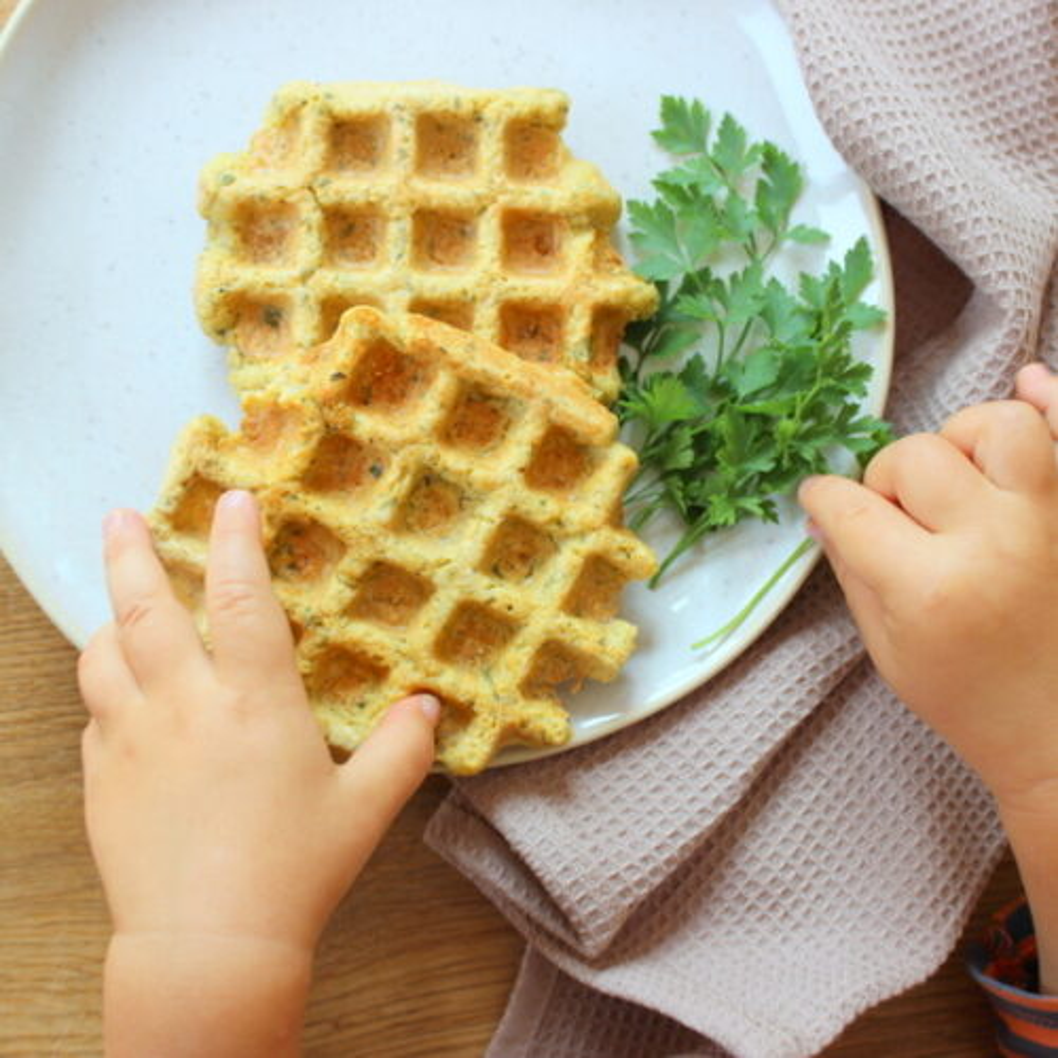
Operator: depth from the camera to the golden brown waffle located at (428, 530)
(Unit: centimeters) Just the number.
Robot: 52
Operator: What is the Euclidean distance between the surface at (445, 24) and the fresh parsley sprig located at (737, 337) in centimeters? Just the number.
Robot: 12
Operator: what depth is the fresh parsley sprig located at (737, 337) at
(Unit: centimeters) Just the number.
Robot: 55
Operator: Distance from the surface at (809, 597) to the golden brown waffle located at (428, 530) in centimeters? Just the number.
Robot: 12
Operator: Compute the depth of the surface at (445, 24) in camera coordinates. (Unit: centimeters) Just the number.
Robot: 56
